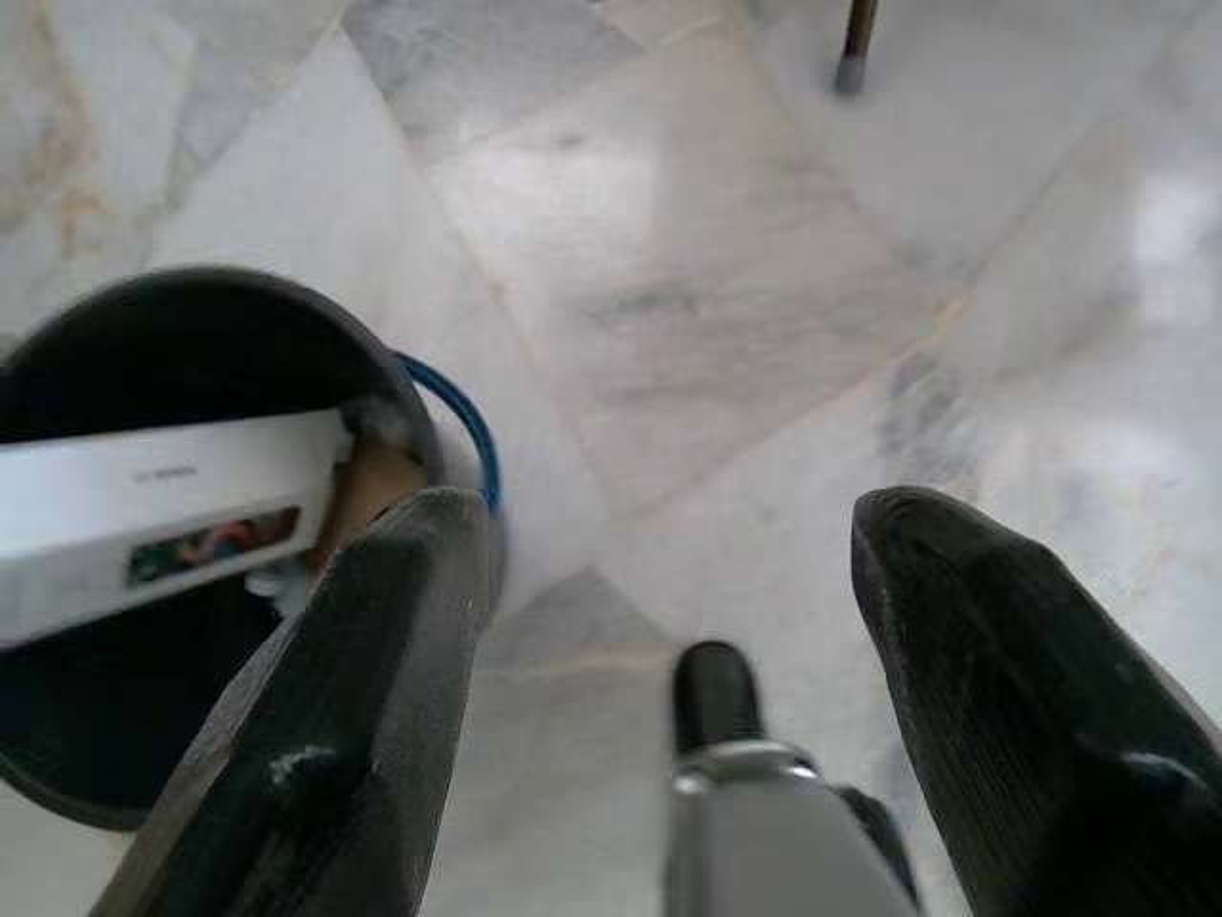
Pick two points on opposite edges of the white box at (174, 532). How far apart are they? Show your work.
Actual size ≈ 11.1 cm
Edge pixels: (163, 429), (181, 590)
Apparent size = √((181 - 163)² + (590 - 429)²) = 162 px
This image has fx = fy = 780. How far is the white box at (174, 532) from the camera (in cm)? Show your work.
Distance = focal length · actual size / apparent size = 780 · 11.1 / 162 = 53.4 cm
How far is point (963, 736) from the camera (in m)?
0.072
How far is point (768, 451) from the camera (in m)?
0.652
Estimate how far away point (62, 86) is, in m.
0.799
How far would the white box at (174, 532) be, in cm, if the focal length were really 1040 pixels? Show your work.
Distance = focal length · actual size / apparent size = 1040 · 11.1 / 162 = 71.3 cm
